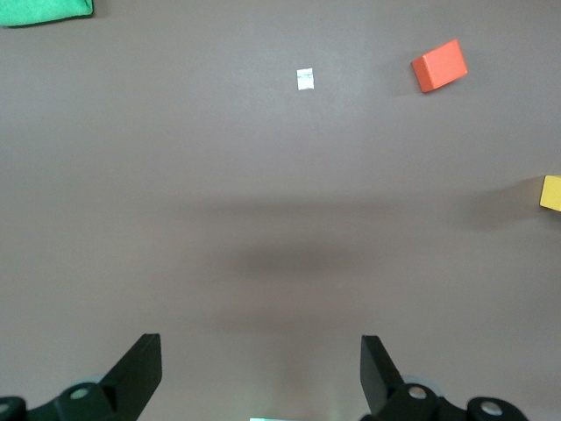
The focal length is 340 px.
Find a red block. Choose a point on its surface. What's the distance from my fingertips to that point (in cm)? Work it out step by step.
Where the fingertips would meet: at (261, 342), depth ~ 16.4 cm
Red block: at (441, 66), depth ~ 46.4 cm
Forward = object depth - fingertip depth = 46.4 - 16.4 = 30.0 cm
Right of the fingertips ~ 22.8 cm
Down from the fingertips ~ -26.6 cm
Total distance = sqrt(forward**2 + right**2 + down**2) = sqrt(30.0**2 + 22.8**2 + (-26.6)**2) = 46.1 cm
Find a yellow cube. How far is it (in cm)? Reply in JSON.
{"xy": [548, 199], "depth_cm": 53.1}
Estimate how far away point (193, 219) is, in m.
0.59
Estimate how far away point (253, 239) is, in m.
0.59
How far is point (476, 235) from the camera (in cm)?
56.8
